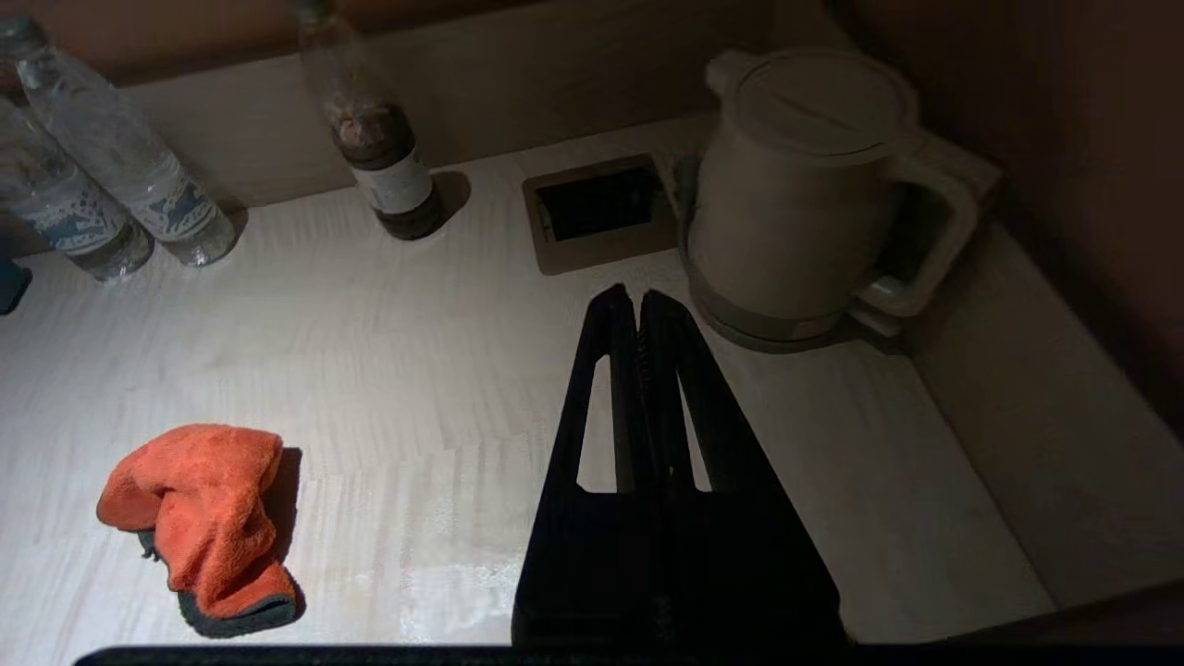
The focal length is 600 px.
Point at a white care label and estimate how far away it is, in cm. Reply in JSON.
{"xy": [396, 186], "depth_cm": 53.2}
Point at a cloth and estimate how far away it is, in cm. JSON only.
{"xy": [182, 493], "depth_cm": 41.3}
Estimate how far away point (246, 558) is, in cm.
40.3
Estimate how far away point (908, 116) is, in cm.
34.8
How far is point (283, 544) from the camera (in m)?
0.44
